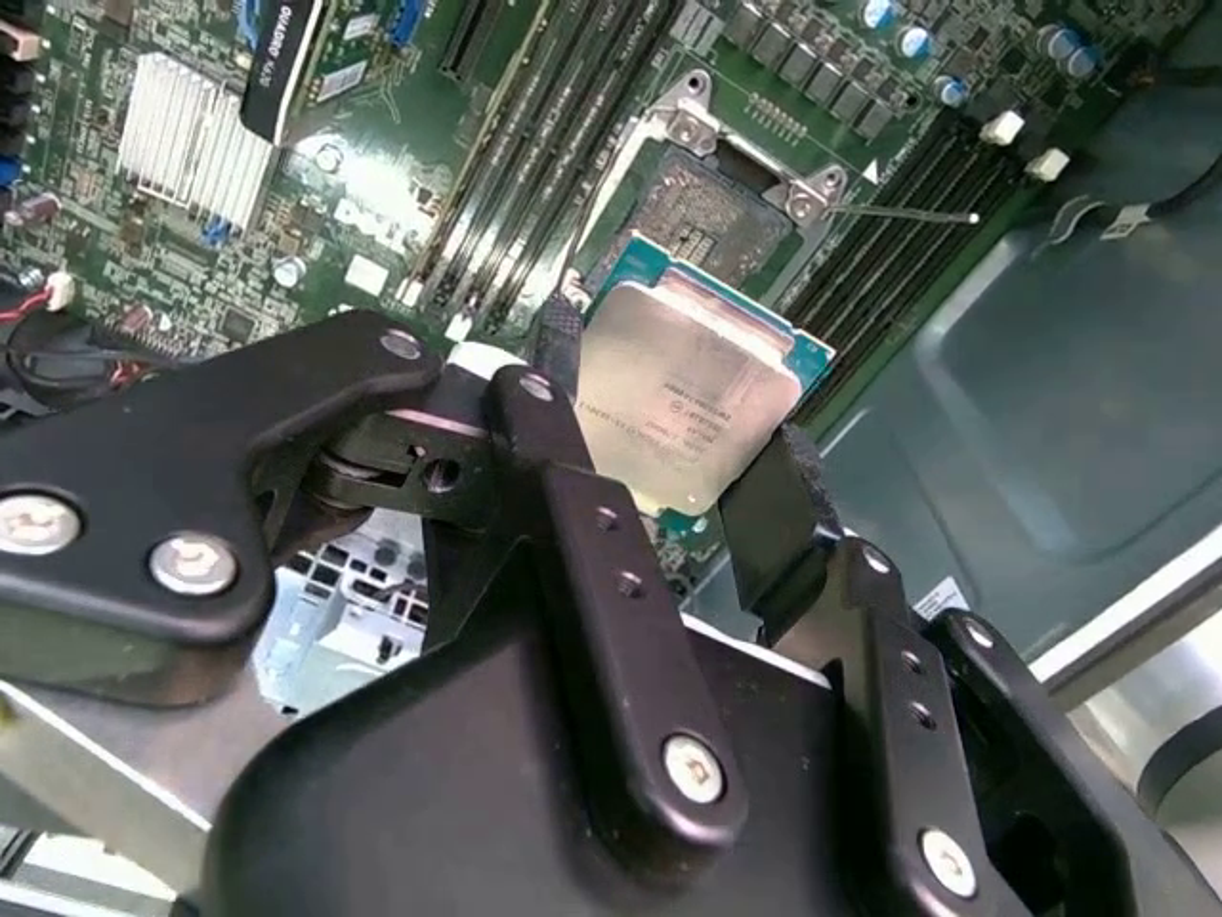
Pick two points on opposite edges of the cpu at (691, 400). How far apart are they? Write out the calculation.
Real size ≈ 4.2 cm
Endpoints: (581, 334), (764, 444)
Size in pixels = √((764 - 581)² + (444 - 334)²) = 214 px
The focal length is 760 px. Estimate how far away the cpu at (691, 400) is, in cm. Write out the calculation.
Distance from the camera = focal length × real size / size in pixels = 760 × 4.2 / 214 = 14.9 cm
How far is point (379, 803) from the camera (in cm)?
5.4
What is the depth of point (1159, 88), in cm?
22.7
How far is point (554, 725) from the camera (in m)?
0.07
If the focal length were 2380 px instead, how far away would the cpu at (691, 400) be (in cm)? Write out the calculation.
Distance from the camera = focal length × real size / size in pixels = 2380 × 4.2 / 214 = 46.7 cm
